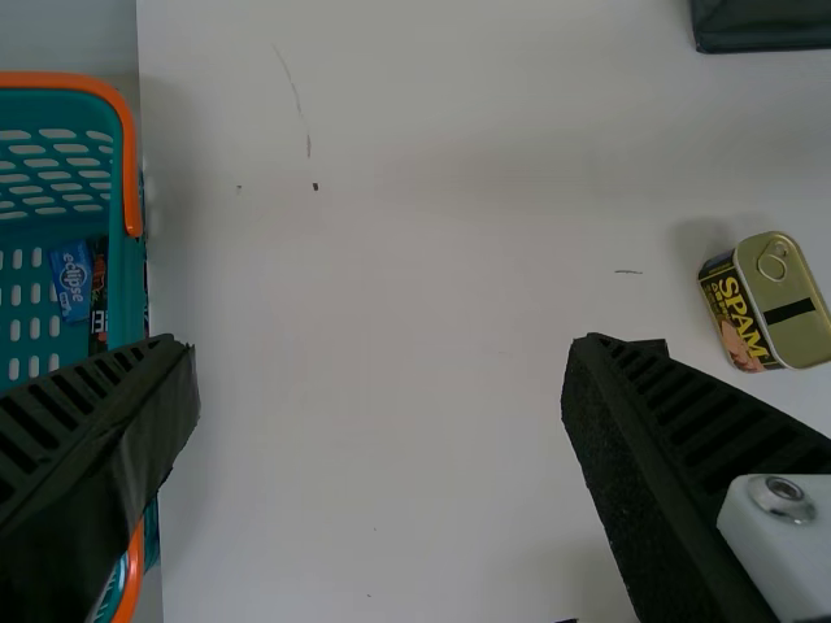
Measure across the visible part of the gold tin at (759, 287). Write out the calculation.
Real size ≈ 9.4 cm
Edge pixels: (742, 242), (791, 368)
Apparent size = sqrt((791 - 742)^2 + (368 - 242)^2) = 135 px
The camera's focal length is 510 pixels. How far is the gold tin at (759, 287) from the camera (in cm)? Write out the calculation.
Distance = focal length * real size / apparent size = 510 * 9.4 / 135 = 35.5 cm
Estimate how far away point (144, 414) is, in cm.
8.8
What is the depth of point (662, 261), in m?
0.41
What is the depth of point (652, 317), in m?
0.40
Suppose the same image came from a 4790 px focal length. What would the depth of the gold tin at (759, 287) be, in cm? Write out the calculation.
Distance = focal length * real size / apparent size = 4790 * 9.4 / 135 = 333.5 cm
